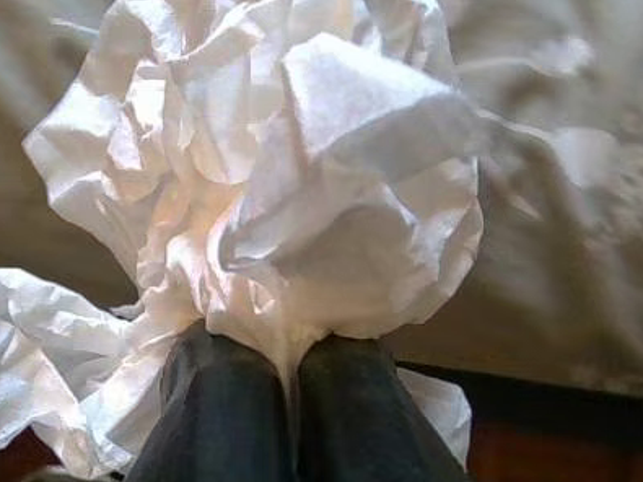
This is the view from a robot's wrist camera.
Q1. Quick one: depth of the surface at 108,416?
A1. Maybe 10.0 centimeters.

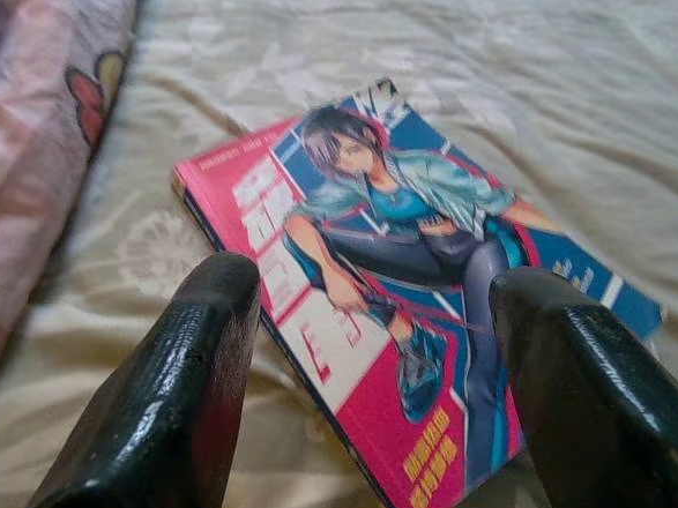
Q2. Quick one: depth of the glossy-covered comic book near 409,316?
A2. Maybe 20.1 centimeters.

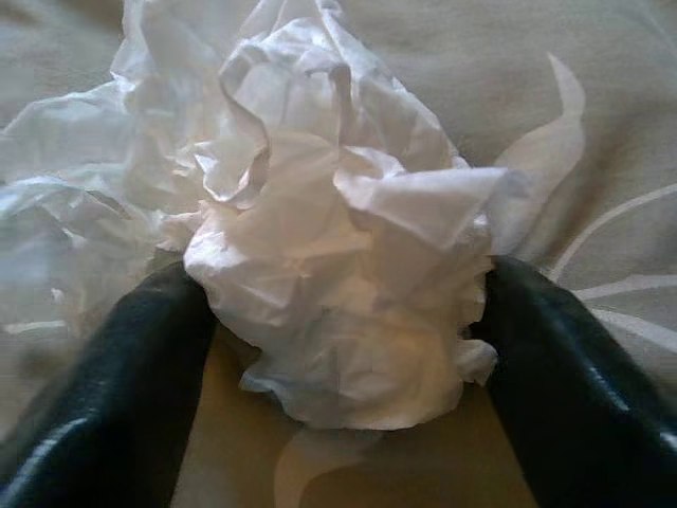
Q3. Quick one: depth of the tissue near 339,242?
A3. Maybe 7.9 centimeters.

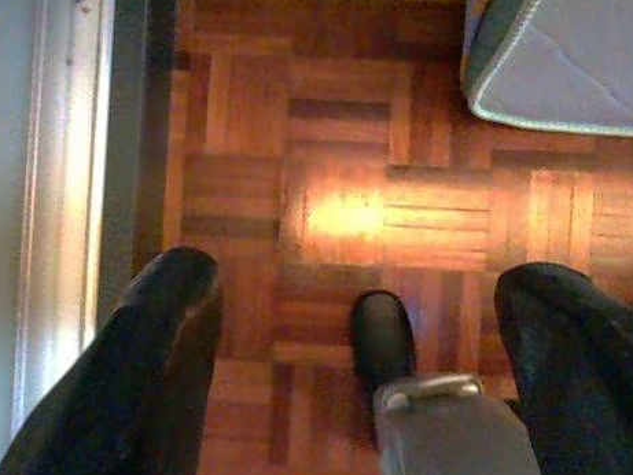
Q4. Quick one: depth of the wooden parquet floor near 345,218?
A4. Maybe 66.5 centimeters.

